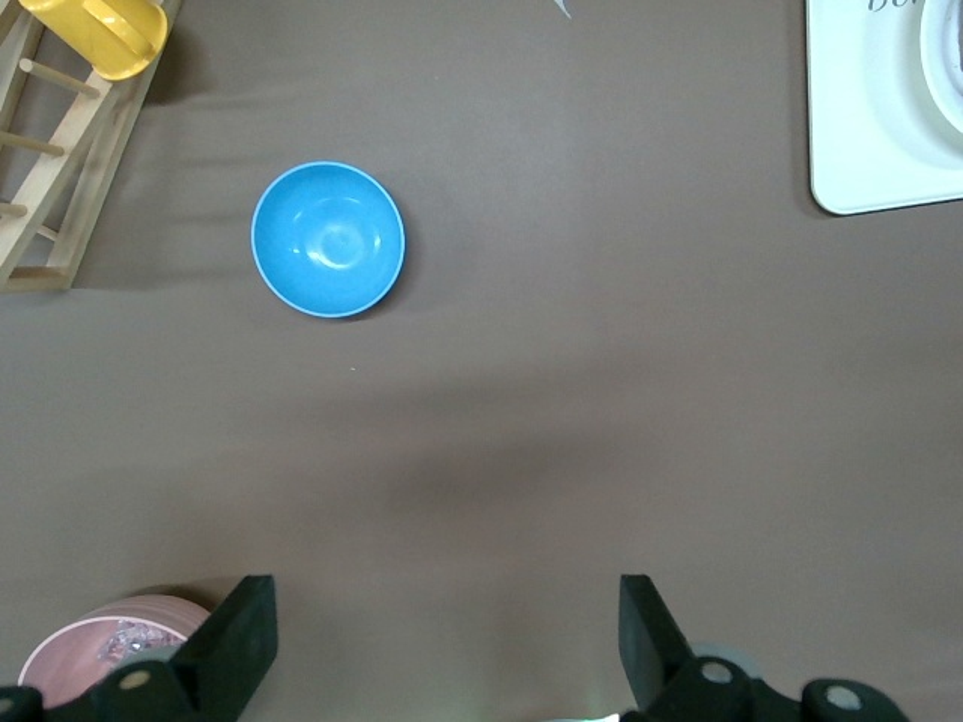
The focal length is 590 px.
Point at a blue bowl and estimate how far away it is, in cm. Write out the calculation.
Position in the image: (325, 226)
Edge pixels: (328, 161), (328, 316)
Size in pixels = 316 − 161 = 155 px
Actual size ≈ 13.6 cm
Distance from the camera = focal length × actual size / size in pixels = 590 × 13.6 / 155 = 51.8 cm
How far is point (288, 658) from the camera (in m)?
0.641
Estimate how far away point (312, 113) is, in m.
0.535
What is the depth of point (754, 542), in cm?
62.7
